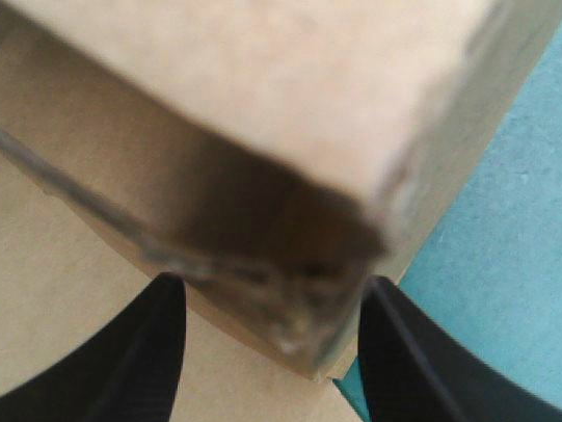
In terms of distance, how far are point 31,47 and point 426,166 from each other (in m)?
0.224

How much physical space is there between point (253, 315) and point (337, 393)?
48 millimetres

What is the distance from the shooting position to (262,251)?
0.793 feet

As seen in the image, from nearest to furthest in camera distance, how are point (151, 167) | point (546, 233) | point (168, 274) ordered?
1. point (168, 274)
2. point (546, 233)
3. point (151, 167)

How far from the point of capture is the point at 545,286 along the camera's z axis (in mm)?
216

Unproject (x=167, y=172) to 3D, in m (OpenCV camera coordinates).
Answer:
(-0.057, -0.020, 0.255)

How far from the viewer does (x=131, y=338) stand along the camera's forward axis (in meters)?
0.089

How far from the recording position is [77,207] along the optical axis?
264 millimetres

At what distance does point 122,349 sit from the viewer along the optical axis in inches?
3.36

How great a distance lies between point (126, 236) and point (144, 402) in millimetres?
176

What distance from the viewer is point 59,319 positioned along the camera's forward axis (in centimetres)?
25.6

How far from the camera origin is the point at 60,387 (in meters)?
0.074

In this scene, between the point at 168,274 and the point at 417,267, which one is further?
the point at 417,267

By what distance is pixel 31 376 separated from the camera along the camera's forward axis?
0.837 ft

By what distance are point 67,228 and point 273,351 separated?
0.402 ft

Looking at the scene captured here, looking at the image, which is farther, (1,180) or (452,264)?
(1,180)

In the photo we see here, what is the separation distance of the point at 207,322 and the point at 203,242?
0.121 ft

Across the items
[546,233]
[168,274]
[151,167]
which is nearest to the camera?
[168,274]

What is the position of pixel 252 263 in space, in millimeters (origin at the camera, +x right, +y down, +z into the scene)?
(-13, 24, 242)

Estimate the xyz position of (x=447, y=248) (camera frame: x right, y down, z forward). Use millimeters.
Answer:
(71, 16, 225)

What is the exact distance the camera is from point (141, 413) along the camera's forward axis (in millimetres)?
88

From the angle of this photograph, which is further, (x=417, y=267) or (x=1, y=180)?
(x=1, y=180)
